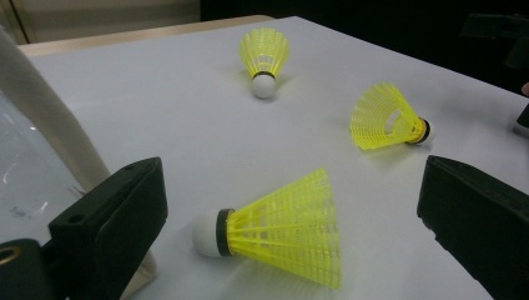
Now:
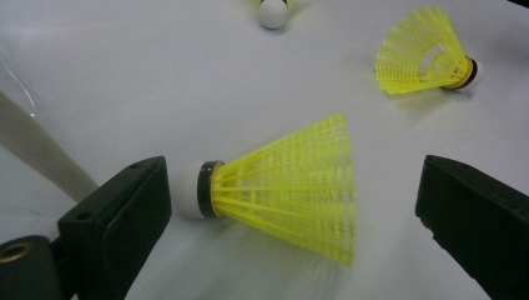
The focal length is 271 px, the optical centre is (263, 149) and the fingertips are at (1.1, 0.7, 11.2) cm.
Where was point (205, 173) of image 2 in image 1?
[221, 218]
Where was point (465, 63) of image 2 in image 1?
[420, 123]
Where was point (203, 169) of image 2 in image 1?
[220, 215]
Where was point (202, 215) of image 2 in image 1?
[219, 254]
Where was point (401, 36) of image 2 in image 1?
[368, 104]
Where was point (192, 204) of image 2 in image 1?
[212, 244]
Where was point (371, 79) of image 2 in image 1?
[347, 137]
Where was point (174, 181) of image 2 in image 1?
[196, 224]
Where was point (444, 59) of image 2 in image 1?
[403, 120]
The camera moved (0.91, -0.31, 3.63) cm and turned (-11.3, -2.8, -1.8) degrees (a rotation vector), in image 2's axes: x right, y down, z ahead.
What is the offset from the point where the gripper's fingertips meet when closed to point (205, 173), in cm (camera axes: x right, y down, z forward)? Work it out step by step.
Match in image 1: (221, 218)
Lens distortion: small
Without the rotation = (221, 218) rotated by (11.3, 2.8, 1.8) degrees = (234, 162)
Shift in x = 234 − 205 = 29 px
Pixels from centre = 234 − 263 = -29 px
Depth = (focal length × move right − pixels from centre × move ahead) ÷ shift = (271 × 0.91 − (-29) × 3.63) ÷ 29 = (246.61 − (-105.27)) ÷ 29 = 351.88 ÷ 29 = 12.1 cm
Right of the camera = (x − centre x) × depth ÷ focal length = (205 − 263) × 12.1 ÷ 271 = -2.6 cm
Down from the camera = (y − centre y) × depth ÷ focal length = (173 − 149) × 12.1 ÷ 271 = 1.1 cm
Offset = (right, down, depth) − fingertips = (-2.6, 1.1, 12.1) − (1.1, 0.7, 11.2) = (-3.7, 0.4, 0.9) cm
Between the fingers? maybe
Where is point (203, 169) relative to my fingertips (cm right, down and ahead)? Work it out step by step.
Match in image 1: (220, 215)
Lens distortion: small
Without the rotation = (220, 215) rotated by (11.3, 2.8, 1.8) degrees = (233, 159)
Shift in x = 233 − 203 = 30 px
Pixels from centre = 233 − 263 = -30 px
Depth = (focal length × move right − pixels from centre × move ahead) ÷ shift = (271 × 0.91 − (-30) × 3.63) ÷ 30 = (246.61 − (-108.9)) ÷ 30 = 355.51 ÷ 30 = 11.9 cm
Right of the camera = (x − centre x) × depth ÷ focal length = (203 − 263) × 11.9 ÷ 271 = -2.6 cm
Down from the camera = (y − centre y) × depth ÷ focal length = (169 − 149) × 11.9 ÷ 271 = 0.9 cm
Offset = (right, down, depth) − fingertips = (-2.6, 0.9, 11.9) − (1.1, 0.7, 11.2) = (-3.7, 0.2, 0.7) cm
Between the fingers? maybe
